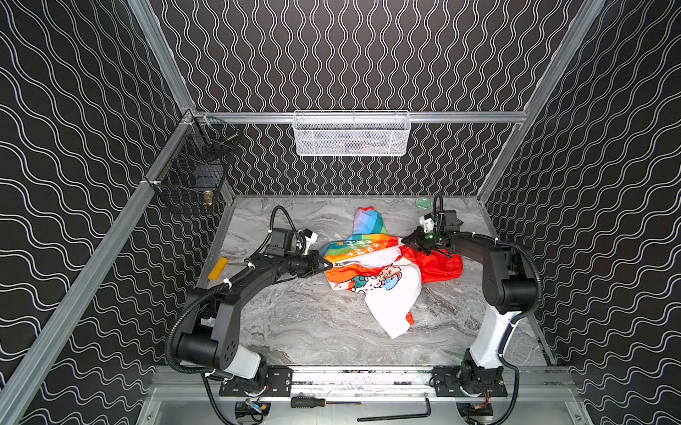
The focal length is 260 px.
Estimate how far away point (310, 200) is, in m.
1.226
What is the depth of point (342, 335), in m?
0.842
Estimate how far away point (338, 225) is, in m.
1.119
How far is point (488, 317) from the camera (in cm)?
59.7
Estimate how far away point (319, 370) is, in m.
0.787
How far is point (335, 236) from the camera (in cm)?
108.6
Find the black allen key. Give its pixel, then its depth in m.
(428, 400), 0.724 m
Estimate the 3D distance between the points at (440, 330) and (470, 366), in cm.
18.4
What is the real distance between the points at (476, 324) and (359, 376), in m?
0.414
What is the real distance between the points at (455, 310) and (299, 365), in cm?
53.7
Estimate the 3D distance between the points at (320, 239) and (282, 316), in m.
0.333
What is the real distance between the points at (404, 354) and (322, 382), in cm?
25.8
